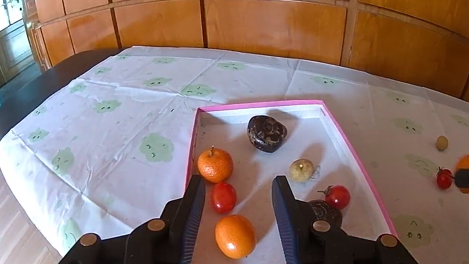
nearer to lens (the cloud-print white counter cloth / the red tomato near x=223, y=196) - the red tomato
true width of the small tan fruit near x=302, y=169 - 27 mm
nearer item, the small tan fruit near x=302, y=169 vs the round orange fruit near x=235, y=233 - the round orange fruit
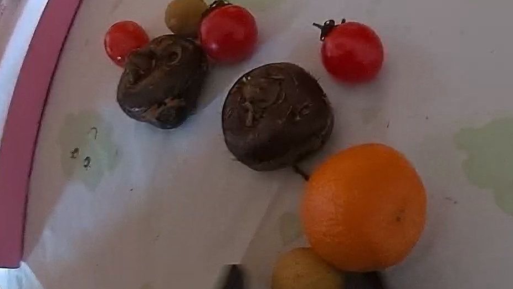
nearer to lens (the red tomato near x=126, y=36 / the dark wrinkled fruit near x=276, y=109) - the dark wrinkled fruit
true width of the dark wrinkled fruit near x=276, y=109 - 45 mm
